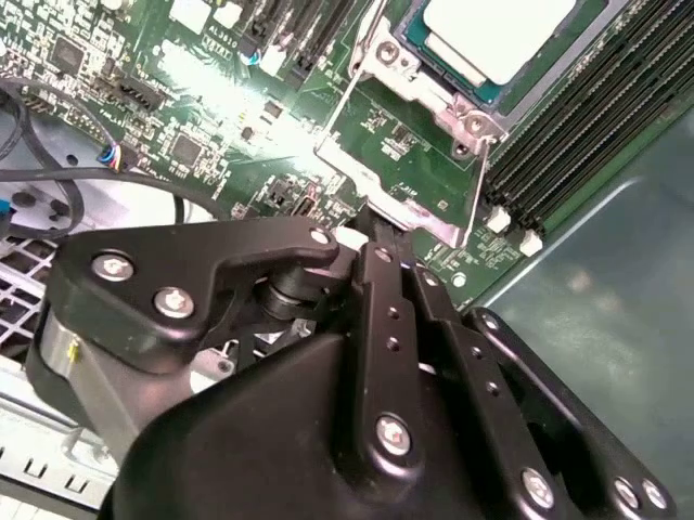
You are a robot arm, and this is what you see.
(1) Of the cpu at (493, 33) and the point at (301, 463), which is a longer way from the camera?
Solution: The cpu at (493, 33).
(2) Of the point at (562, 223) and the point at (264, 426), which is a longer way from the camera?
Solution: The point at (562, 223).
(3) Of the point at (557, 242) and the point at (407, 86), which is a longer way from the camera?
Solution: The point at (557, 242).
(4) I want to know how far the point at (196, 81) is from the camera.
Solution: 18.1 centimeters.
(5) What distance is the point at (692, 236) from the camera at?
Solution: 16.4 centimeters.
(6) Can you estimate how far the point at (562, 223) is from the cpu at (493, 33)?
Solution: 9.5 centimeters.
